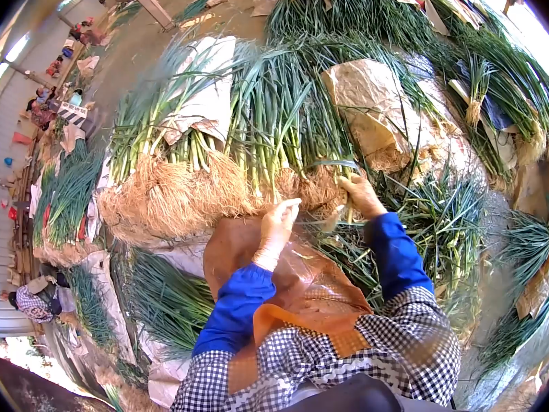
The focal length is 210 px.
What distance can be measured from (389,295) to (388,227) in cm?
15.0

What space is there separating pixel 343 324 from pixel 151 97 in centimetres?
71.5

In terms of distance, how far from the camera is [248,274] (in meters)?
0.42

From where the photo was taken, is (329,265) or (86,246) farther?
(86,246)

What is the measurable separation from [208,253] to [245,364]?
447 mm

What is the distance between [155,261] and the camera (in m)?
0.94

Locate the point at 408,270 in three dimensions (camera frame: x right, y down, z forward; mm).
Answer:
(288, 138, 371)

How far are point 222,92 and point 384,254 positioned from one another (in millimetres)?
591

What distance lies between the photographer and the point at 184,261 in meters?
0.91

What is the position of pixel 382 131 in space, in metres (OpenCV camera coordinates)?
(0.339, -0.235, 0.573)

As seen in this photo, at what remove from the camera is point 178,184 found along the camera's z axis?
0.47 metres

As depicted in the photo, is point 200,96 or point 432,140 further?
point 432,140

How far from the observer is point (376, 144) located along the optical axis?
0.59m

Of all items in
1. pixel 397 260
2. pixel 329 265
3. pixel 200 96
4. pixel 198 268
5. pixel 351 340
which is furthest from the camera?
pixel 198 268

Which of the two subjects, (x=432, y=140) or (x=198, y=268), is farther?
(x=198, y=268)

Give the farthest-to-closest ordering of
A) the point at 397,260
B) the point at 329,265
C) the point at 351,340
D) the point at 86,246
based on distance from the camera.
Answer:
1. the point at 86,246
2. the point at 329,265
3. the point at 397,260
4. the point at 351,340

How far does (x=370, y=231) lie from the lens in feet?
1.53

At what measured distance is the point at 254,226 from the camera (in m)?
0.54

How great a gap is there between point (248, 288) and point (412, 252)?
0.36 metres

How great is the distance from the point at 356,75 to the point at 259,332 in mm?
828

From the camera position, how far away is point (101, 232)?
1237mm

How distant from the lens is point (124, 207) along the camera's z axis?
1.549 ft

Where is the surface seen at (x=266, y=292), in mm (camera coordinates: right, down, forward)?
(-18, 184, 421)
